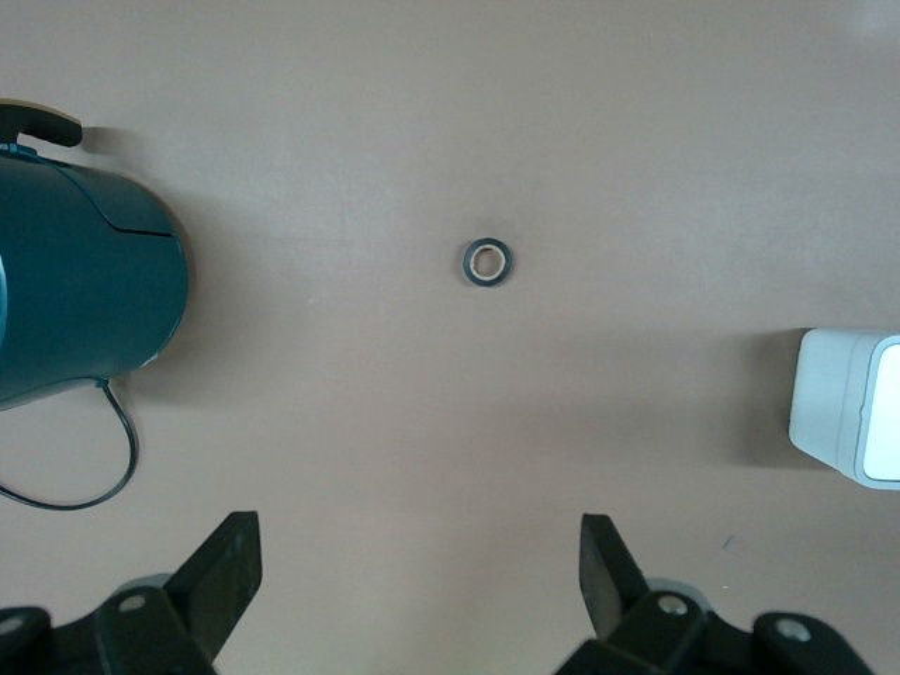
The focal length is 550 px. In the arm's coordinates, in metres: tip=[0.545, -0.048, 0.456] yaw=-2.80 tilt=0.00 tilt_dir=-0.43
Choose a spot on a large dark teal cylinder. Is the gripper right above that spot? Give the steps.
Large dark teal cylinder: pixel (78, 303)
Spot straight below the gripper: (447, 363)
Error right in the image ~ -0.291 m
Error up in the image ~ 0.076 m
Image right, in the arm's axes = (cos(yaw), sin(yaw)) = (cos(-2.80), sin(-2.80)) = (-0.942, -0.335)
Image up, in the arm's axes = (-sin(yaw), cos(yaw)) = (0.335, -0.942)
Move = error right * image right + error up * image up = -0.291 * (-0.942, -0.335) + 0.076 * (0.335, -0.942) = (0.300, 0.026) m
New position = tip + move = (0.545, -0.048) + (0.300, 0.026) = (0.845, -0.022) m
Distance to move = sqrt(0.300**2 + 0.026**2) = 0.301 m
Lined up (within 0.02 m)? 0.301 >= 0.02, so no
